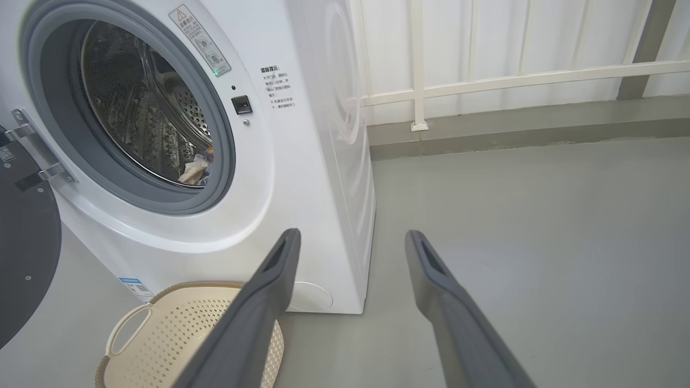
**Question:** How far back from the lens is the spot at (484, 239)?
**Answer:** 67.0 cm

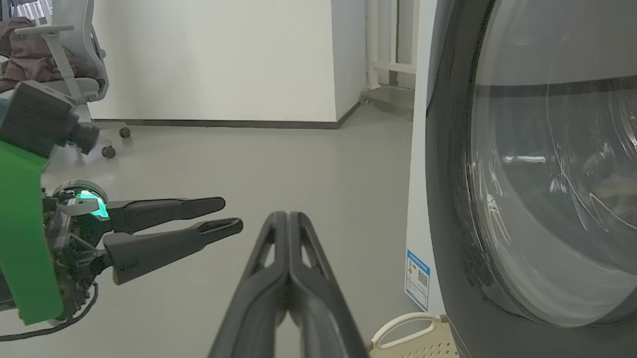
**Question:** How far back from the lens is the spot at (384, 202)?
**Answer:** 101.5 cm

